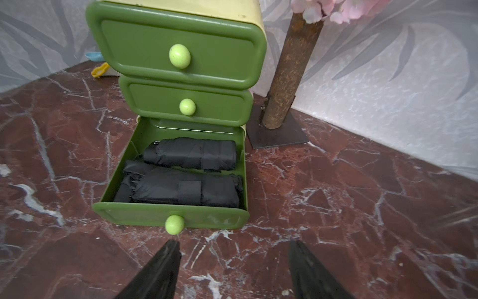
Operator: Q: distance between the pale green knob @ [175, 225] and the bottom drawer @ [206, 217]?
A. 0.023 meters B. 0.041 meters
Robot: B.
